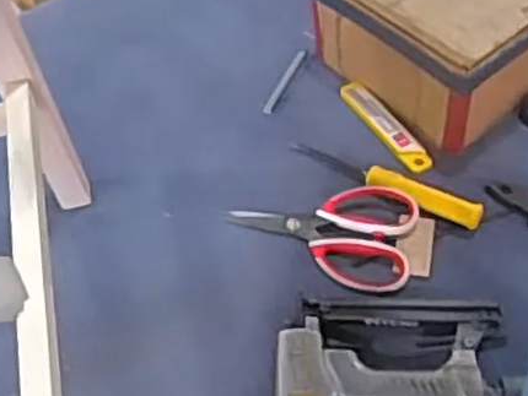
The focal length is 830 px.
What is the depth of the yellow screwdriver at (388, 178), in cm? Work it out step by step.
Opposite edges: (292, 146), (482, 220)
True span parallel to the image plane ≈ 20.5 cm
Span in pixels = √((482 - 292)² + (220 - 146)²) = 204 px
Depth = focal length × true span / span in pixels = 830 × 20.5 / 204 = 83.4 cm
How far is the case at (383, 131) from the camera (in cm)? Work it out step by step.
Opposite edges: (345, 84), (428, 170)
True span parallel to the image plane ≈ 12.7 cm
Span in pixels = √((428 - 345)² + (170 - 84)²) = 120 px
Depth = focal length × true span / span in pixels = 830 × 12.7 / 120 = 87.8 cm
